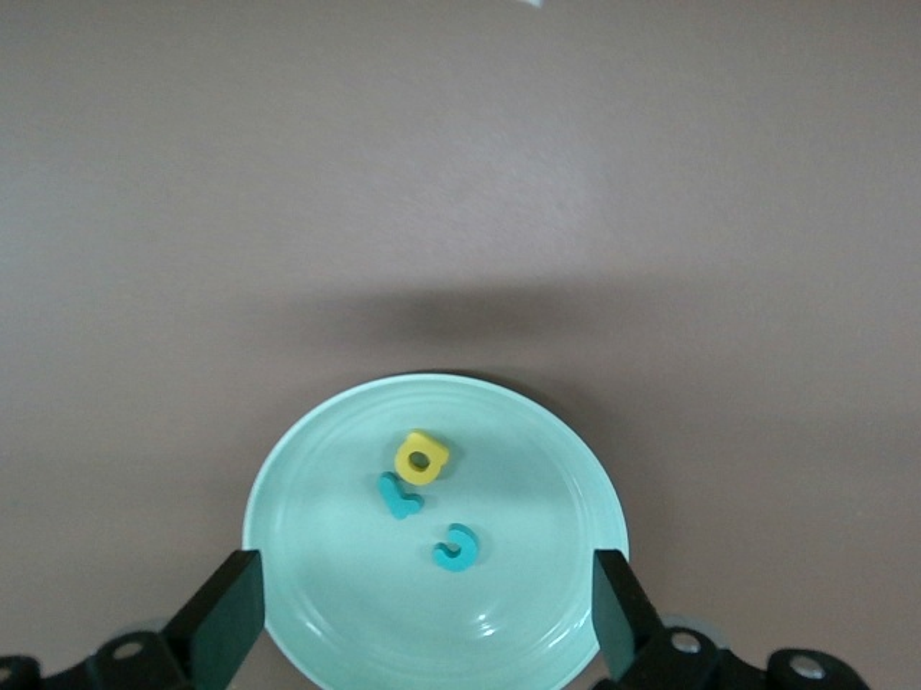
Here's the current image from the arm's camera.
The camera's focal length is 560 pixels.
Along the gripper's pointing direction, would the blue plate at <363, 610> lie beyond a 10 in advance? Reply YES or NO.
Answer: NO
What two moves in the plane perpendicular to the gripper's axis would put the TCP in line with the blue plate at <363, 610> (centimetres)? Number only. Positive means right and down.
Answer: (-4.6, 9.4)
